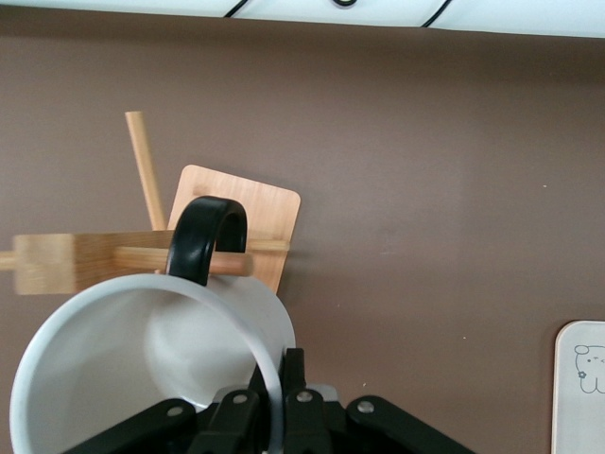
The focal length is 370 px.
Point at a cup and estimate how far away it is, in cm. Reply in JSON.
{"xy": [137, 340], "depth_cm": 17.3}
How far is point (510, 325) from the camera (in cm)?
48.0
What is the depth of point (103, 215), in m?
0.49
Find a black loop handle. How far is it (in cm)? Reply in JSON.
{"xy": [211, 221], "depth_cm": 13.8}
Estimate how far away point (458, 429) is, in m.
0.48
